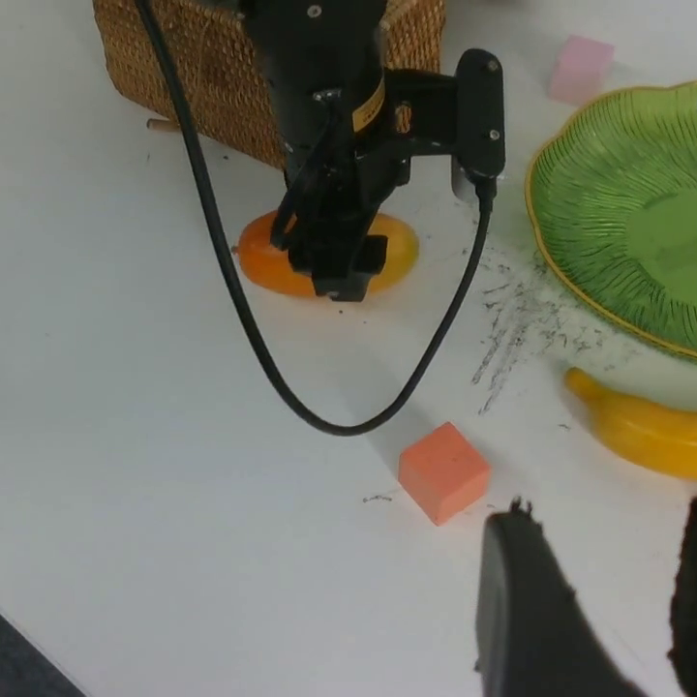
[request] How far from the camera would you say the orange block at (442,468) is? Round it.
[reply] Looking through the camera, the orange block at (442,468) is about 0.48 m away.
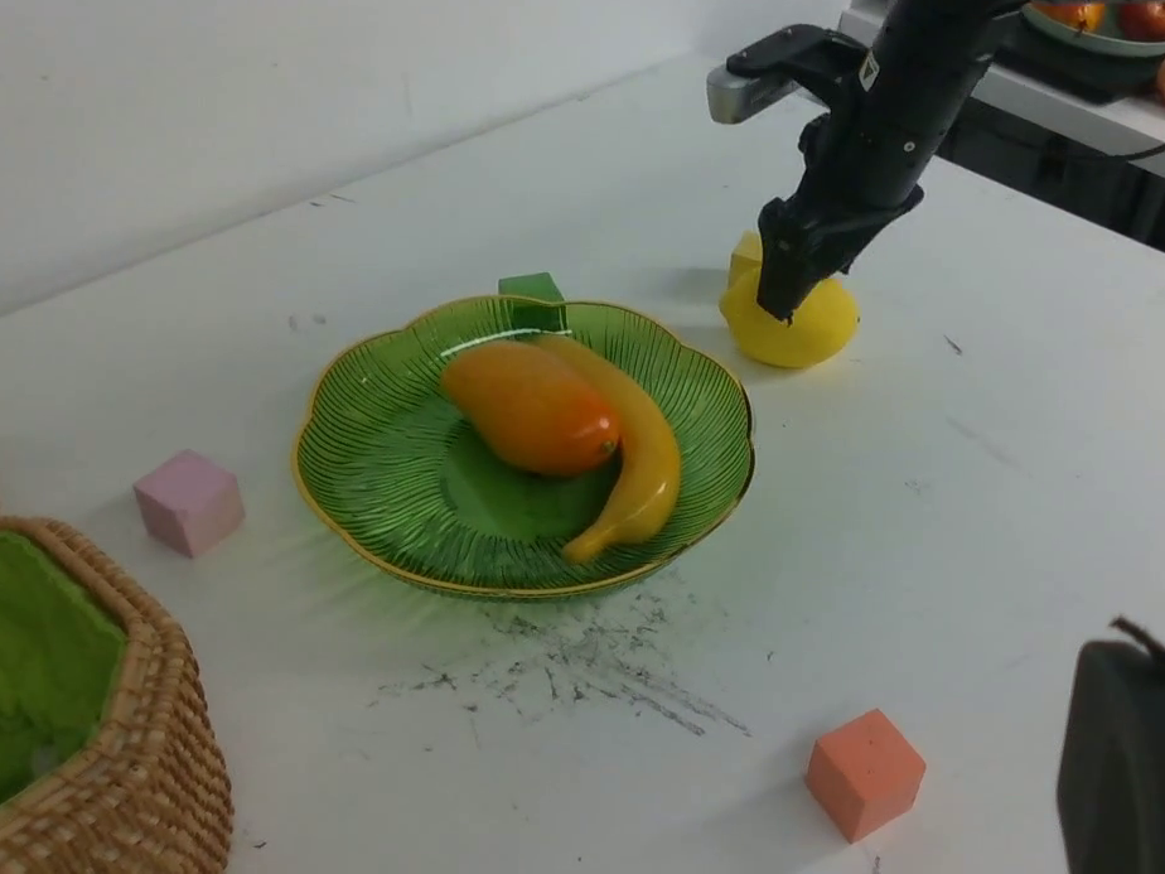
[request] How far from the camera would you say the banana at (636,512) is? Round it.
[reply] Looking through the camera, the banana at (636,512) is about 0.59 m away.
